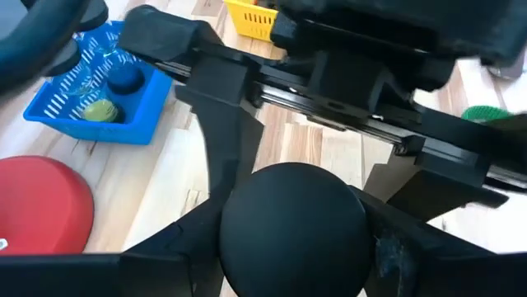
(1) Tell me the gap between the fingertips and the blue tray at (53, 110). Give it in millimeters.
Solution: 287
